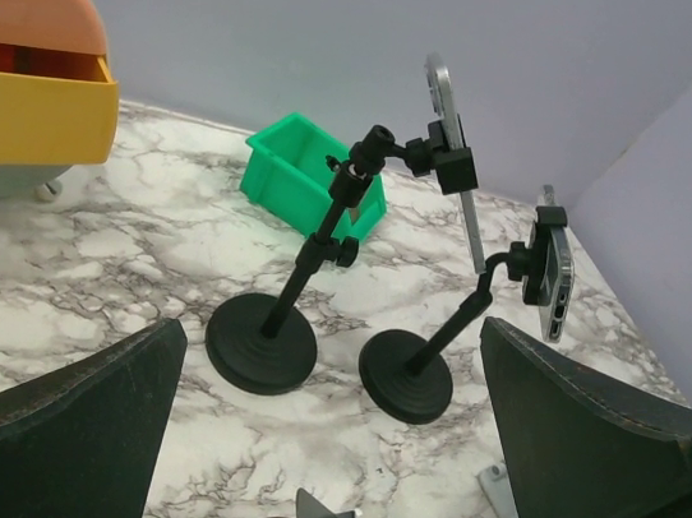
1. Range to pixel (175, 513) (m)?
0.370
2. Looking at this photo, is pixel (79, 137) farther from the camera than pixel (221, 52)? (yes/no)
No.
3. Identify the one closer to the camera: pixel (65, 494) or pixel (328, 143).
pixel (65, 494)
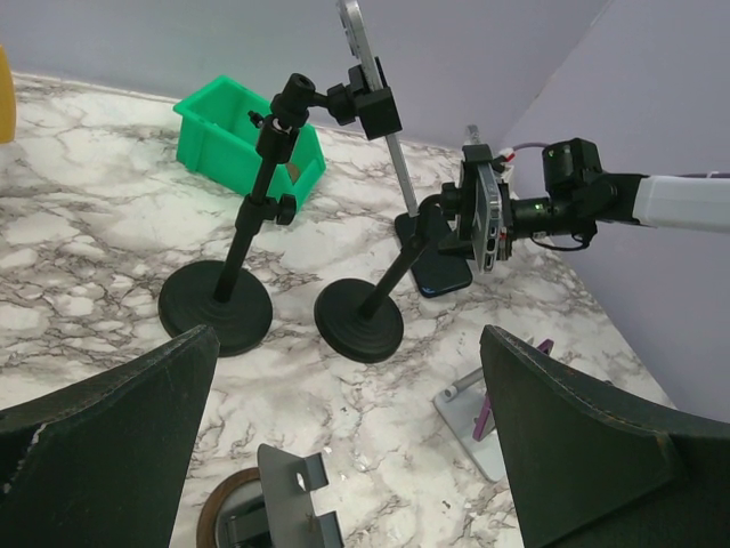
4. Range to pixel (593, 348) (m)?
0.727
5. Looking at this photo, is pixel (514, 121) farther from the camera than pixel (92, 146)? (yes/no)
Yes.
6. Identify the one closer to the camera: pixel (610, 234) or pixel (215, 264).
pixel (215, 264)
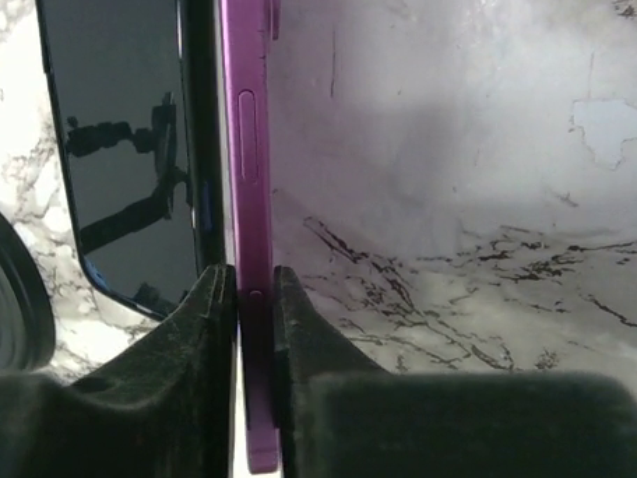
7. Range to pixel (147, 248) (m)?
0.203
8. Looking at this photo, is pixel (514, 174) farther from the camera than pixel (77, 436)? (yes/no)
Yes.
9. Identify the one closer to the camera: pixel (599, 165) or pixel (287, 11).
pixel (599, 165)
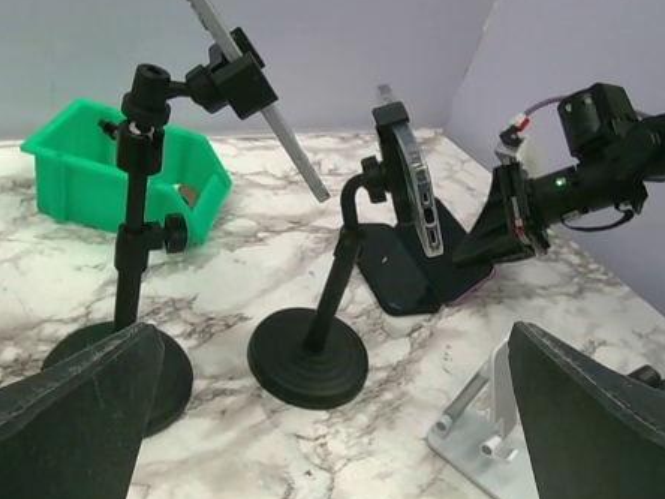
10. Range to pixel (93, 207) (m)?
0.592
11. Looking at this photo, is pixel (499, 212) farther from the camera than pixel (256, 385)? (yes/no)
Yes.
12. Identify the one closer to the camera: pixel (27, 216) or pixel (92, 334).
pixel (92, 334)
